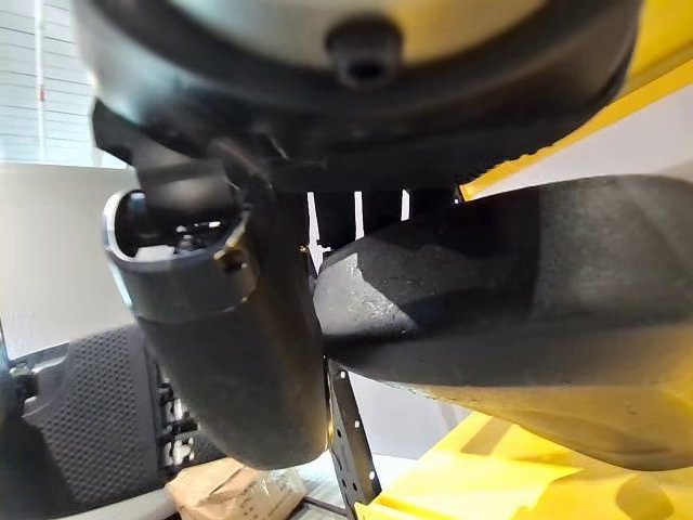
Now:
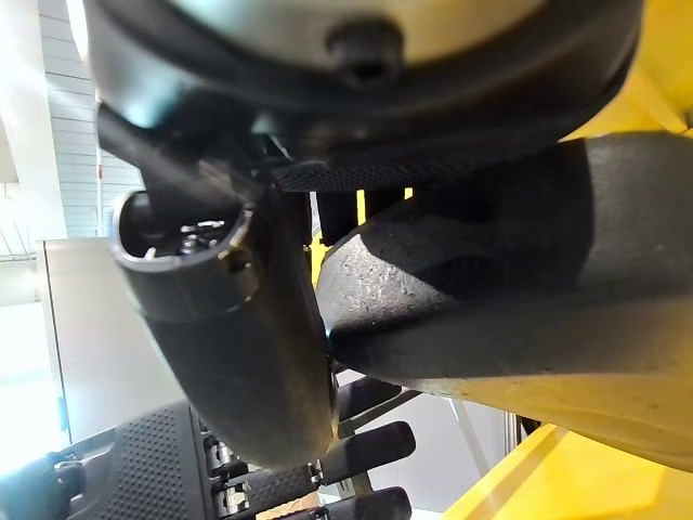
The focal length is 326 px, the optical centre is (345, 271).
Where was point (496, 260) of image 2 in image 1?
moved
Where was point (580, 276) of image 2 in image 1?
moved
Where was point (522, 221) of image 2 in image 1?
moved
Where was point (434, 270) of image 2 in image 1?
moved
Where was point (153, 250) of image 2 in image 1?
moved
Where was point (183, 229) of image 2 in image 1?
moved
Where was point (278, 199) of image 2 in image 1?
on the gripper
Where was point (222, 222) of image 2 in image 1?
moved
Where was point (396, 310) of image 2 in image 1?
moved
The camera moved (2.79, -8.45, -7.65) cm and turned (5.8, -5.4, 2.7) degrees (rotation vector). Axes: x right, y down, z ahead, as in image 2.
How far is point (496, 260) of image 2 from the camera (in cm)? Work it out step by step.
In image 1: it moved, so can't triangulate
Depth by eye ≈ 6.2 cm
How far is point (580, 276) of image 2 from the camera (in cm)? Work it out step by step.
In image 1: it moved, so can't triangulate
Depth by eye ≈ 5.2 cm
